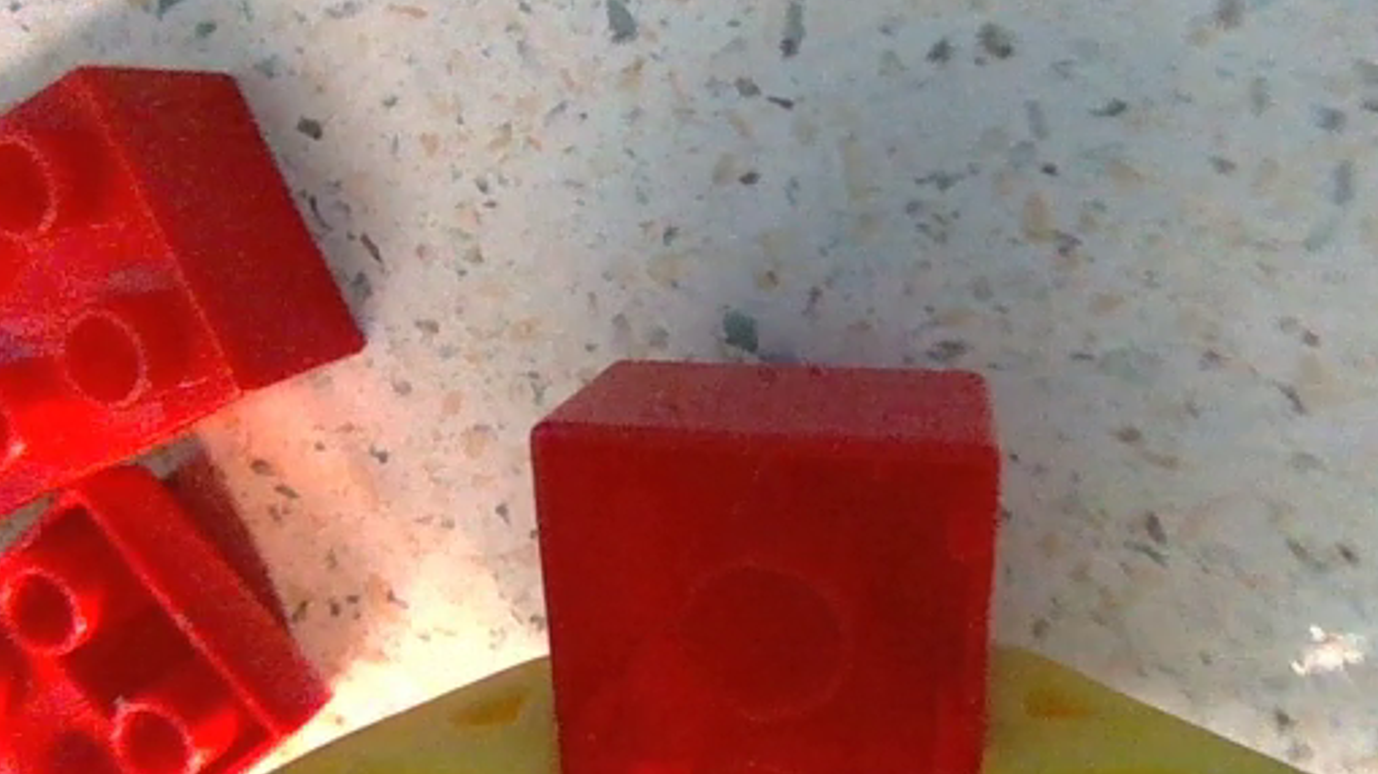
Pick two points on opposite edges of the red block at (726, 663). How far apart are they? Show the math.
Real span ≈ 3.2 cm
Edges: (553, 663), (984, 663)
Span in pixels = 984 − 553 = 431 px
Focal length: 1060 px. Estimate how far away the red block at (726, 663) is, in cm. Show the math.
Depth = focal length × real span / span in pixels = 1060 × 3.2 / 431 = 7.9 cm
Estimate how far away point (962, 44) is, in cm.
9.2
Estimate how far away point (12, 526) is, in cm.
12.4
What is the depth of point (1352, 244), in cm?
8.9
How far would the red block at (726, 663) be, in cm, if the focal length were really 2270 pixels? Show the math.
Depth = focal length × real span / span in pixels = 2270 × 3.2 / 431 = 16.9 cm
